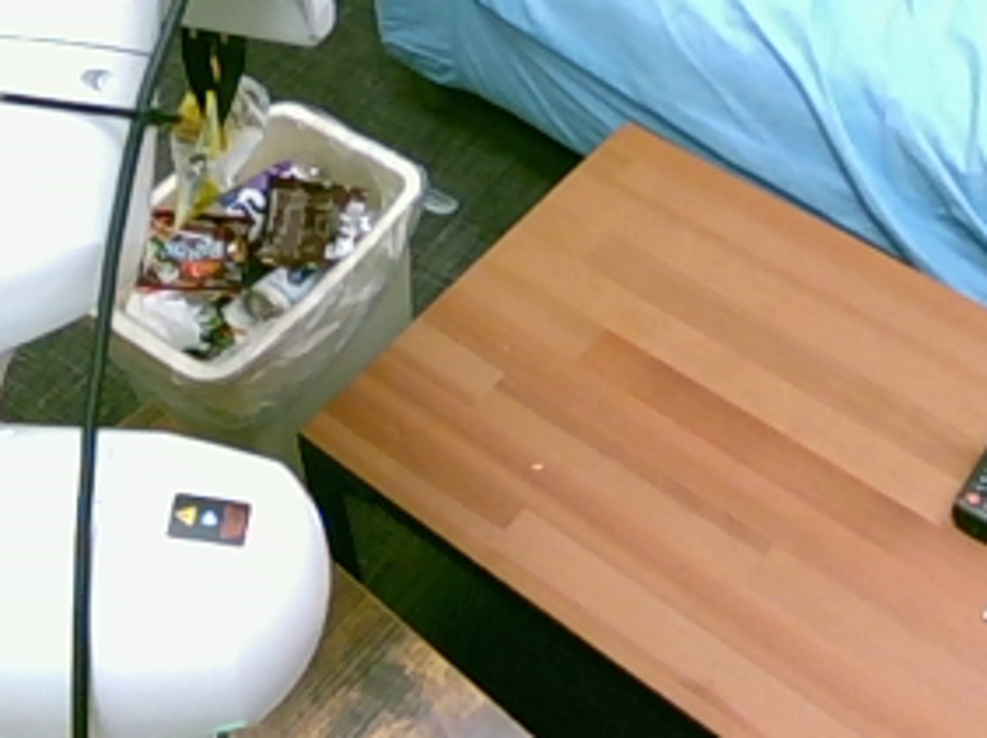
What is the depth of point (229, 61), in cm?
113.7
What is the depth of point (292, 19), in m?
1.09
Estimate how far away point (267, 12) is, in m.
1.10
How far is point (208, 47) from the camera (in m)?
1.14
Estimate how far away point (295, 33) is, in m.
1.10
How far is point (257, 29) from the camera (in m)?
1.11
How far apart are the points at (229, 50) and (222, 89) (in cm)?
3.8
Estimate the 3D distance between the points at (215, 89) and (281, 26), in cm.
9.7
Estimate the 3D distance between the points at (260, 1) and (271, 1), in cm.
0.9
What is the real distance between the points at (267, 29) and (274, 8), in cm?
2.0
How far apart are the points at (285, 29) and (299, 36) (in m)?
0.01
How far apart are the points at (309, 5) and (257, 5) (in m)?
0.05
